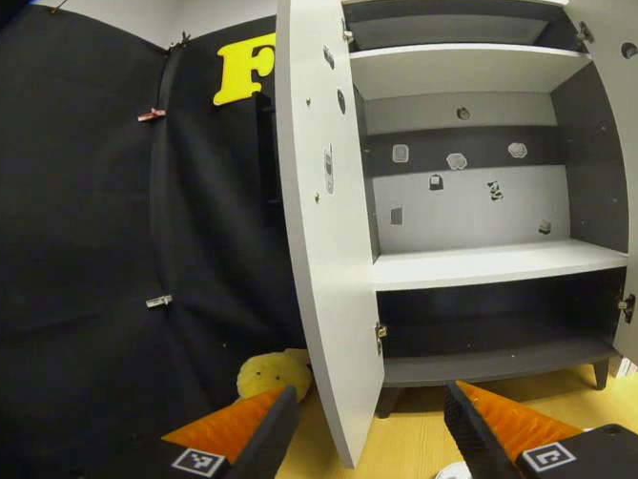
Tell me if the surface at (257, 312) is nearer to the camera than 700 millimeters. Yes or no?
Answer: no
Tell me if the surface at (257, 207) is nearer to the camera than 2200 millimeters. Yes or no?
Answer: yes
Tell me if the surface at (218, 302) is nearer to the camera than 410 millimeters. Yes or no?
Answer: no
Tell me if the surface at (313, 422) is nearer to the camera than 1100 millimeters. Yes or no?
Answer: yes
Tell me if the surface at (216, 171) is nearer to the camera than 2000 millimeters. Yes or no?
Answer: yes
Tell me if the surface at (135, 228) is nearer to the camera than 500 millimeters. Yes or no?
Answer: no
